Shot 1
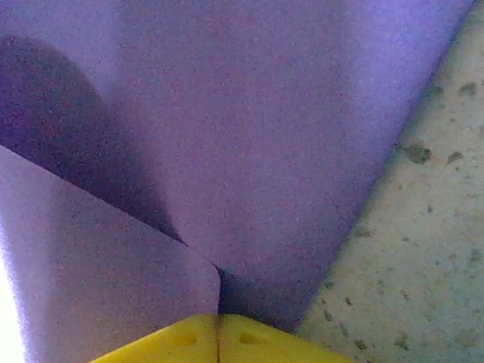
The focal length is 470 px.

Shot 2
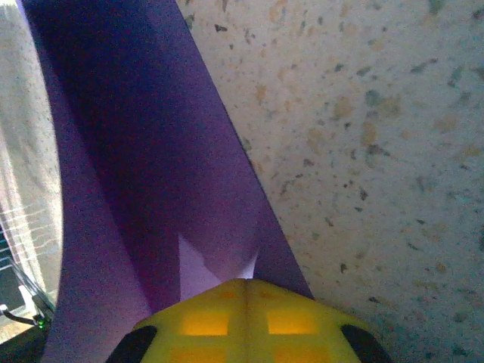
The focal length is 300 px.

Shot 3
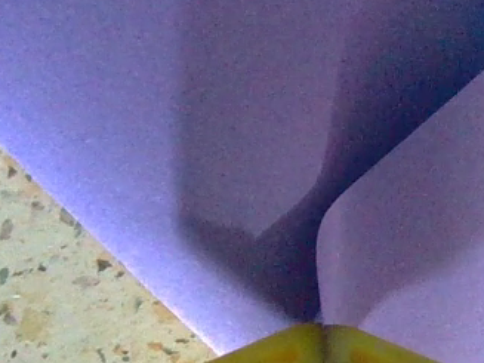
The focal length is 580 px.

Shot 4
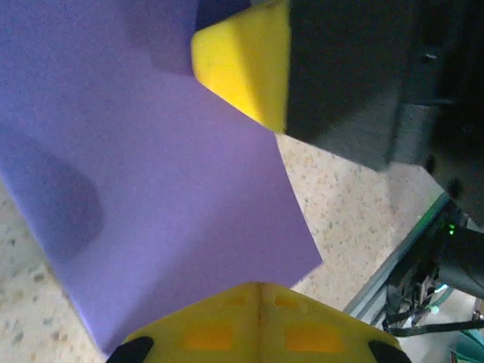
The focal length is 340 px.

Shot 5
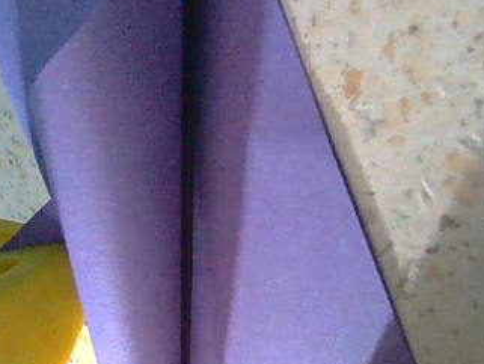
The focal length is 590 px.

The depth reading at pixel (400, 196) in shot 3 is 4in.
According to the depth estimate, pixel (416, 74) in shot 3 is 4in from the camera.
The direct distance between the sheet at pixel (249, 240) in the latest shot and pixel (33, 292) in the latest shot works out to 2in.
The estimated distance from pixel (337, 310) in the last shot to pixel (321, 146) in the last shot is 1in.
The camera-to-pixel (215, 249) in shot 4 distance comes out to 6in.
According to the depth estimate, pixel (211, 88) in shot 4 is 4in from the camera.
